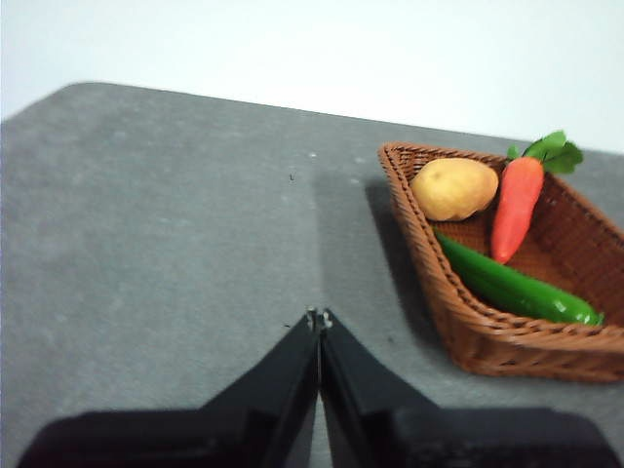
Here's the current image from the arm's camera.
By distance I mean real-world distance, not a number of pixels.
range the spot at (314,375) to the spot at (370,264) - 26.7 cm
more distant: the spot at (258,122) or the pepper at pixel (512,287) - The spot at (258,122)
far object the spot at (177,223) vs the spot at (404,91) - The spot at (404,91)
